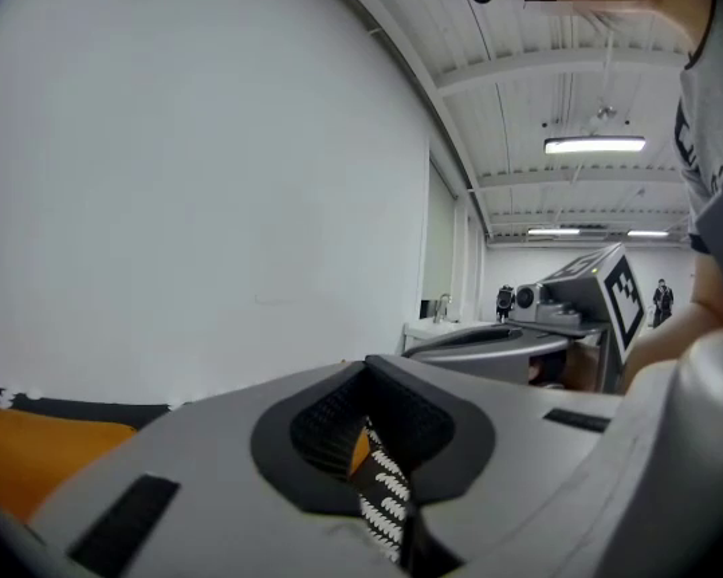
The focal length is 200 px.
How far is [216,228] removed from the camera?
0.452m

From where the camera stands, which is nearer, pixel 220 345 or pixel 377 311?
pixel 220 345

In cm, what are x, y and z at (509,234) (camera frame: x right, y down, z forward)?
(336.6, -115.7, 393.8)

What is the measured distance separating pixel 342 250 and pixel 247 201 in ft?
1.374

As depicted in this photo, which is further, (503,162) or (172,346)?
(503,162)

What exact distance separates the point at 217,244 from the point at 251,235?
102mm

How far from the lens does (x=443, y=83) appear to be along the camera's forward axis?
3.677 feet

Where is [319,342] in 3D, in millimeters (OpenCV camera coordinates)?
(-160, 211, 775)

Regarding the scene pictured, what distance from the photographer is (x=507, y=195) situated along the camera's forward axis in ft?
9.810

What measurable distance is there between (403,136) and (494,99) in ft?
4.329

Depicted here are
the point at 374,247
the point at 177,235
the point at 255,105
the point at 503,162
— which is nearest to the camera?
the point at 177,235

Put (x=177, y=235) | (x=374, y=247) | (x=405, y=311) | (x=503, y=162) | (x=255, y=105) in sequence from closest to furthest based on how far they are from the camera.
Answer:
1. (x=177, y=235)
2. (x=255, y=105)
3. (x=374, y=247)
4. (x=405, y=311)
5. (x=503, y=162)

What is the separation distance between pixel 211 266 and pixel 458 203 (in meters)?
3.314

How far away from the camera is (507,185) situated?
2.490 metres

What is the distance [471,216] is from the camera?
11.019 feet

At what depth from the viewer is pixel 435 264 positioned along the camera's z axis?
2.197m

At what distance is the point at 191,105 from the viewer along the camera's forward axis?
1.019 feet

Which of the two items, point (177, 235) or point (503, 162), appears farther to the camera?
point (503, 162)

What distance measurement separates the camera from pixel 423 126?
1433 mm

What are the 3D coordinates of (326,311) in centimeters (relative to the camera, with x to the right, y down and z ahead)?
(-13.6, 9.1, 78.9)

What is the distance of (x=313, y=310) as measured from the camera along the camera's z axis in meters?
0.737

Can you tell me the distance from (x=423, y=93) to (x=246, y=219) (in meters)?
2.075

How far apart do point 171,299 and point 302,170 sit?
581 mm
